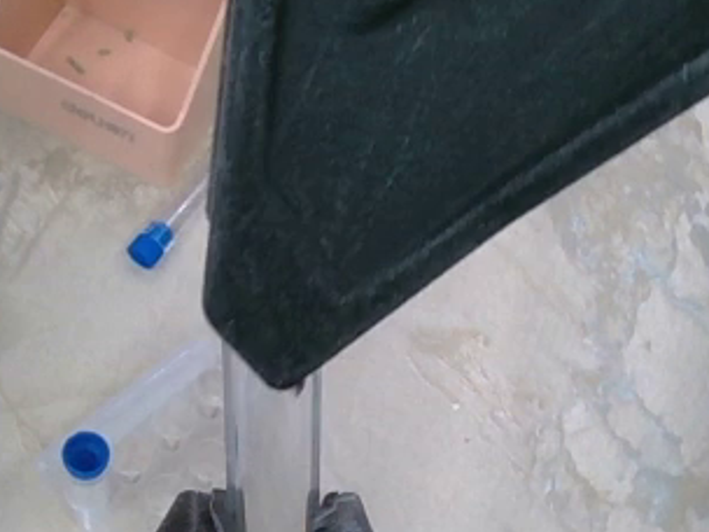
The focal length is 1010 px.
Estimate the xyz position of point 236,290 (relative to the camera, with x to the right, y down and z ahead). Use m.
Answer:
(-0.011, 0.002, 0.095)

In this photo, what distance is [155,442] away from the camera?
371 millimetres

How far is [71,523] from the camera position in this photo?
13.85 inches

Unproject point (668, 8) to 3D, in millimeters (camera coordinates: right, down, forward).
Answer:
(27, -22, 89)

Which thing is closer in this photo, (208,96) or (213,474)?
(213,474)

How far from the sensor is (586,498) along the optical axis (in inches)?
15.71

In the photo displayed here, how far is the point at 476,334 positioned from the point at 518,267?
3.9cm

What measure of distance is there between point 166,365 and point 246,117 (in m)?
0.306

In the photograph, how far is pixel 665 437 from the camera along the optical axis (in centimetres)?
41.8

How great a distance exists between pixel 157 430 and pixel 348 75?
0.303 metres

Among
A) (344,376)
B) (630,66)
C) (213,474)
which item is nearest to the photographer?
(630,66)

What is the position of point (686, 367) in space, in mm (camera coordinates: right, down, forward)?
(144, 45, 436)

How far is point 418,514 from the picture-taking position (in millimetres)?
381

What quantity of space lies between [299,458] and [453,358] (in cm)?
28.9

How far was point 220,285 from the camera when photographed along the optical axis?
0.095m

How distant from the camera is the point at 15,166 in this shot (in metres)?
0.409

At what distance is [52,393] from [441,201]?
12.14 inches

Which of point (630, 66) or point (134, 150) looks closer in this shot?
point (630, 66)

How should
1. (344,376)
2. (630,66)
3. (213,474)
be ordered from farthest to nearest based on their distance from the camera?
(344,376) → (213,474) → (630,66)

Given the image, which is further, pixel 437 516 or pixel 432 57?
pixel 437 516

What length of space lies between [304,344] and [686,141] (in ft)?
1.421

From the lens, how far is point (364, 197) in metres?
0.093

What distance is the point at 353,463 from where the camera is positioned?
15.12 inches
